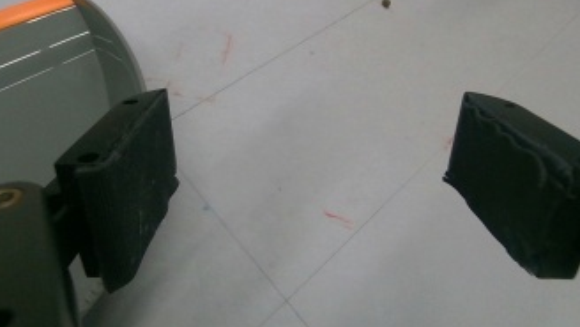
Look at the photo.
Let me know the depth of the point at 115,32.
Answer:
17.6 cm.
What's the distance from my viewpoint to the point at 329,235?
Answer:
16.7 cm.
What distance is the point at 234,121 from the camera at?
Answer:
17.9 cm.
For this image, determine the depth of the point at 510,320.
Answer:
16.9 cm.
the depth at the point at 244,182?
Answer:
16.9 cm.
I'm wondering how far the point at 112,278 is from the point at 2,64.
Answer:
14.1 cm.
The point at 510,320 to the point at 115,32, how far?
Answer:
22.0 cm.
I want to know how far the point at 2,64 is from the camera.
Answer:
16.5 cm.
